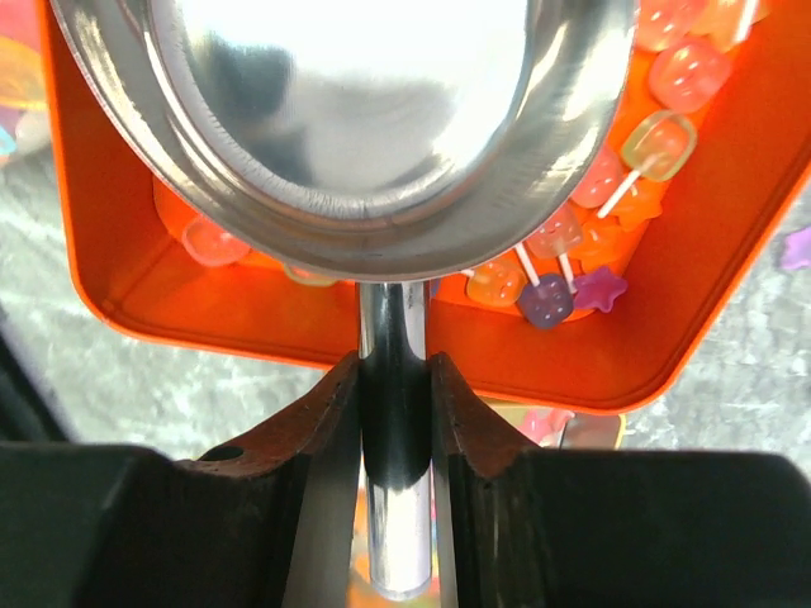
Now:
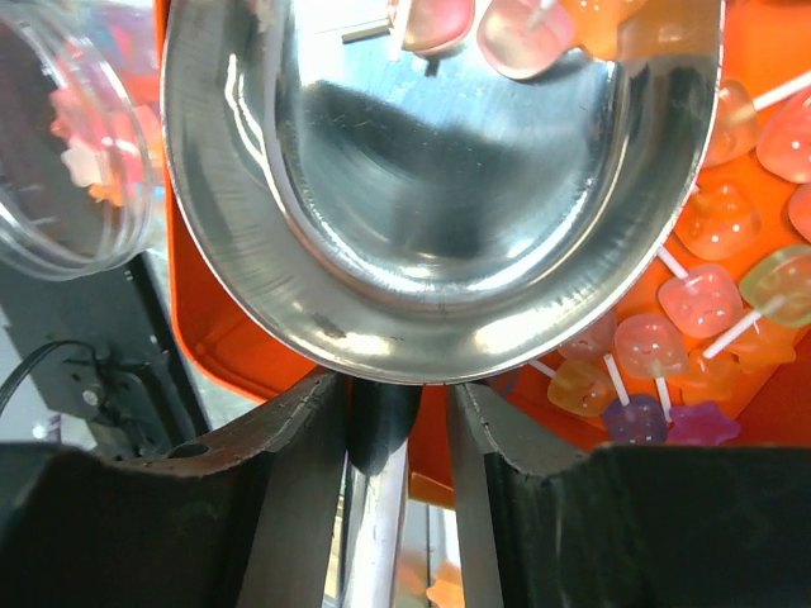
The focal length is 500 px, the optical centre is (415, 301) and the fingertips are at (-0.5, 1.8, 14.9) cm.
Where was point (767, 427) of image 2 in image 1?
[646, 276]
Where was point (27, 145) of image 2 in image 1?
out of view
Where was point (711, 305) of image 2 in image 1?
[601, 175]
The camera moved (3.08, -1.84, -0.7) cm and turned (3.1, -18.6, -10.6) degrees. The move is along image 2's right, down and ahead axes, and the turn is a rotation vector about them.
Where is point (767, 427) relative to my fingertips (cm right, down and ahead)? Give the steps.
Same point in image 1: (646, 276)
Lens distortion: small
With the camera's turn undone = (646, 276) rotated by (-3.1, 18.6, 10.6) degrees = (885, 372)
Parallax in x = 885 - 767 = 118 px
Pixels from centre = 885 - 415 = 470 px
Depth = (focal length * move right - pixels from centre * move ahead) / parallax = (500 * 3.08 - 470 * (-0.7)) / 118 = (1540 - (-329)) / 118 = 1869 / 118 = 15.8 cm
Right of the camera ≈ 11.3 cm
Down from the camera ≈ 4.0 cm
From the fingertips = (right, down, depth) - fingertips = (11.3, 4.0, 15.8) - (-0.5, 1.8, 14.9) = (11.8, 2.2, 0.9) cm
Between the fingers? no
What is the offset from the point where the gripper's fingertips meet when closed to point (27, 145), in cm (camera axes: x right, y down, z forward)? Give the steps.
Same point in image 1: out of view, so can't triangulate
Depth by eye ≈ 17.5 cm
Right of the camera ≈ -13.8 cm
Down from the camera ≈ -5.6 cm
From the fingertips = (right, down, depth) - fingertips = (-13.8, -5.6, 17.5) - (-0.5, 1.8, 14.9) = (-13.3, -7.4, 2.6) cm
Between the fingers? no
